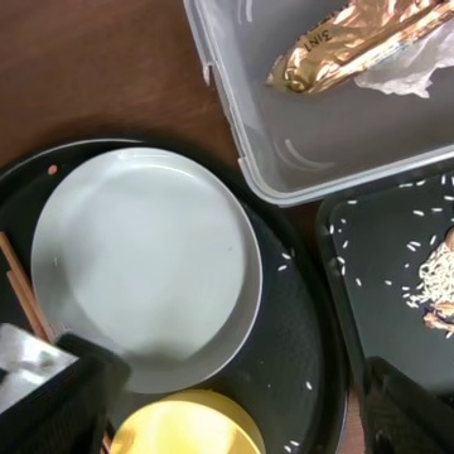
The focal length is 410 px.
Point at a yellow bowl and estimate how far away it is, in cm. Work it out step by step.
Location: (193, 423)
Edge pixels: (125, 421), (252, 421)
Size in pixels = 252 - 125 = 127 px
Real size: about 9.3 cm
Depth = focal length * real size / size in pixels = 410 * 9.3 / 127 = 30.0 cm
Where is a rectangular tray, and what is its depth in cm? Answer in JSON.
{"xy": [331, 140], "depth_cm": 29.0}
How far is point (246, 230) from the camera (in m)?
0.302
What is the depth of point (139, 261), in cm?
32.6
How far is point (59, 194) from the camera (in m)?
0.318
